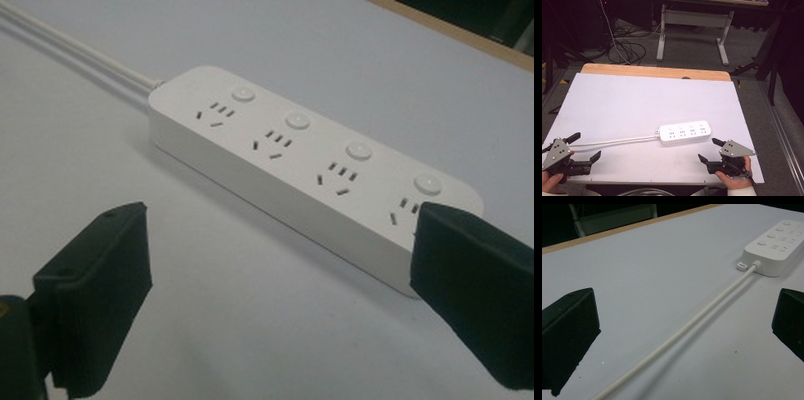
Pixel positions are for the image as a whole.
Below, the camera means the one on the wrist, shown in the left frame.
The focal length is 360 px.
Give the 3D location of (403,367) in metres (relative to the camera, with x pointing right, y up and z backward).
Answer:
(0.061, -0.075, -0.167)

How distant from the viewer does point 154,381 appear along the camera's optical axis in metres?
0.146

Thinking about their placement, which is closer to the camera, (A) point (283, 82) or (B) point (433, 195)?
(B) point (433, 195)

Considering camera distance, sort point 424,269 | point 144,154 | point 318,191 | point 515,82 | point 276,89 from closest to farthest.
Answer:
point 424,269, point 318,191, point 144,154, point 276,89, point 515,82

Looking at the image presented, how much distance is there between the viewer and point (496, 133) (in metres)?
0.305

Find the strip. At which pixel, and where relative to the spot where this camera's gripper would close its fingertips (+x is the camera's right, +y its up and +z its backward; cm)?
(311, 167), offset (2.3, 2.6, -8.6)

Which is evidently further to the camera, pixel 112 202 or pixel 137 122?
pixel 137 122

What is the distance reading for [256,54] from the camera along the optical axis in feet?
1.091

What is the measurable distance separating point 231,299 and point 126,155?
118mm

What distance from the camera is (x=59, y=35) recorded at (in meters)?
0.279

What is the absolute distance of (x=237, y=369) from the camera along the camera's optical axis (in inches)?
6.09

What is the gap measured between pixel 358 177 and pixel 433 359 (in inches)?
3.69

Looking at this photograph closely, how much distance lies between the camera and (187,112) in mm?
215

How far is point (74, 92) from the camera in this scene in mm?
261

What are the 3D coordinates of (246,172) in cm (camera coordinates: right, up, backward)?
(-1.2, 1.5, -20.0)

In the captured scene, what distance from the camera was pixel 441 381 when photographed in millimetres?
166

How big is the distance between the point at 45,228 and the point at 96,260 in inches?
5.62

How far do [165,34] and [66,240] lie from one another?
23.7cm
